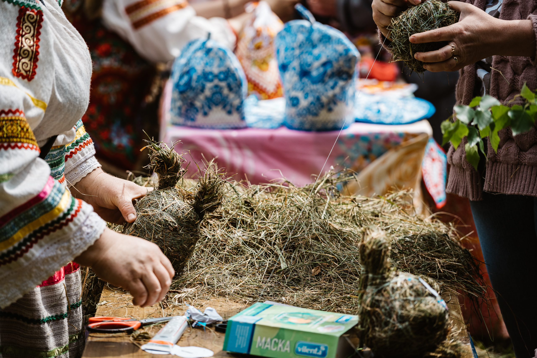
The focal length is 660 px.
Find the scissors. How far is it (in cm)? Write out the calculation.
Position in the image: (120, 324)
Opposite edges: (87, 326), (173, 316)
Size in the image = √((173 - 87)² + (326 - 316)²) = 87 px
Physical size ≈ 14.4 cm
Distance = focal length · physical size / size in the image = 660 · 14.4 / 87 = 109.2 cm
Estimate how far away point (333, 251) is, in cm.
136.0
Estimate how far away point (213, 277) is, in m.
1.28
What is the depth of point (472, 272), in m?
1.35
